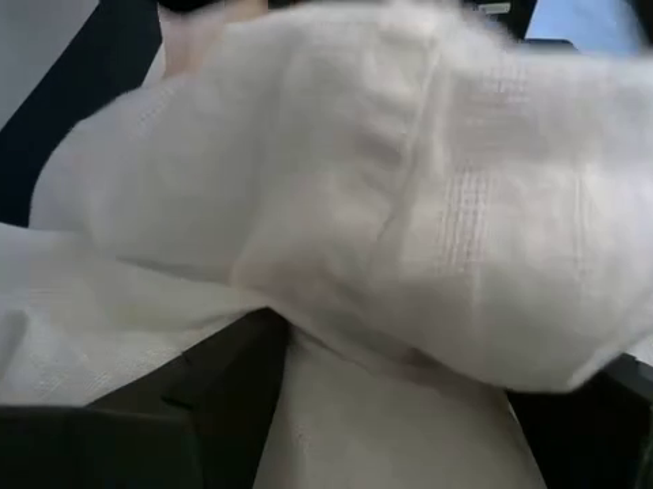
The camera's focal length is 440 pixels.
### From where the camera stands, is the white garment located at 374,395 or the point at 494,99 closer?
the point at 494,99

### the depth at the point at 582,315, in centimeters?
~6.1 cm

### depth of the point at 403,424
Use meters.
~0.091 m

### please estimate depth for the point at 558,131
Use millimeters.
~69 mm

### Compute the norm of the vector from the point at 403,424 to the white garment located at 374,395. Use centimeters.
~0.8 cm

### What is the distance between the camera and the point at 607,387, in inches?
~2.5 in

